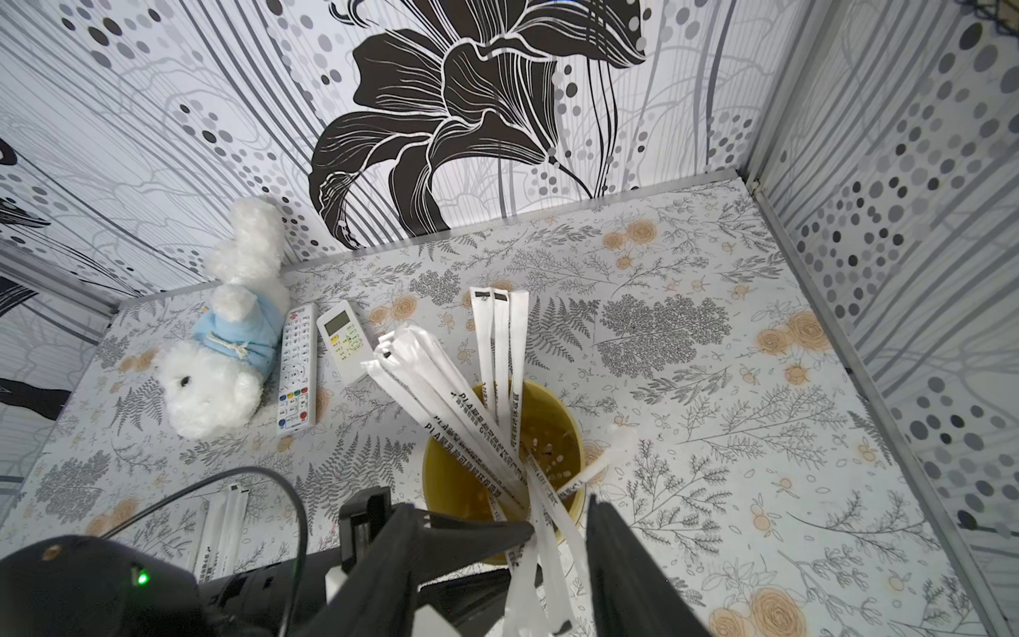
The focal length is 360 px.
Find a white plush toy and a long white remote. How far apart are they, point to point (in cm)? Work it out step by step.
White plush toy: pixel (214, 368), depth ≈ 43.7 cm
Long white remote: pixel (299, 350), depth ≈ 50.7 cm
Difference in the image plane ≈ 6.6 cm
Depth difference = 50.7 - 43.7 = 7.0 cm
Straight-line distance = √(difference in the image plane² + depth difference²) = √(6.6² + 7.0²) = 9.6 cm
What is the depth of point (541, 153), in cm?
51.0
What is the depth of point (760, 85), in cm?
44.6
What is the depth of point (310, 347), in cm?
50.7
